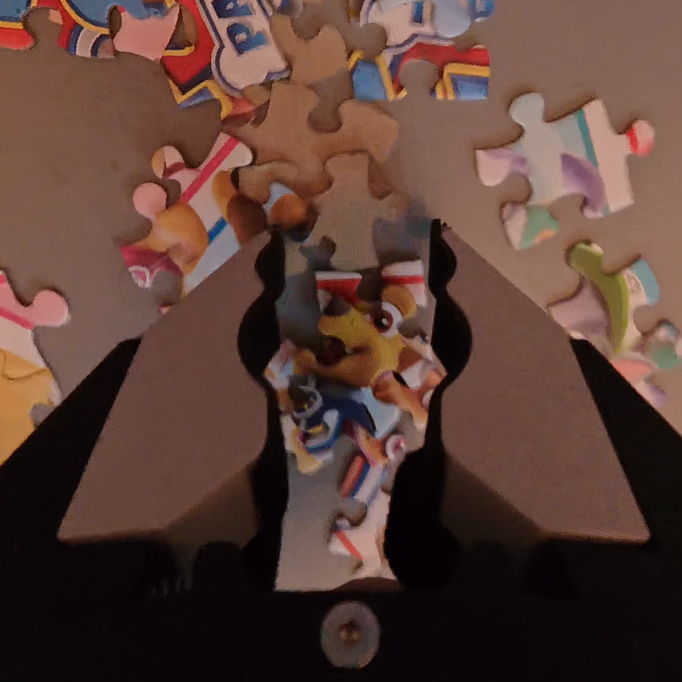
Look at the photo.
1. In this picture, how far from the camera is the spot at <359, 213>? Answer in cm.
Approx. 15.3 cm
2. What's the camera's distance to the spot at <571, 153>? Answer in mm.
Approx. 145 mm
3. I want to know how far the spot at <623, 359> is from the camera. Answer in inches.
Approx. 6.5 in
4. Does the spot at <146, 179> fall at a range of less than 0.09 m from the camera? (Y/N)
N
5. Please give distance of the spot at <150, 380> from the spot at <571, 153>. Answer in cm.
Approx. 13.2 cm
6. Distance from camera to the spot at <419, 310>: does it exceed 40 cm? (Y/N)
N
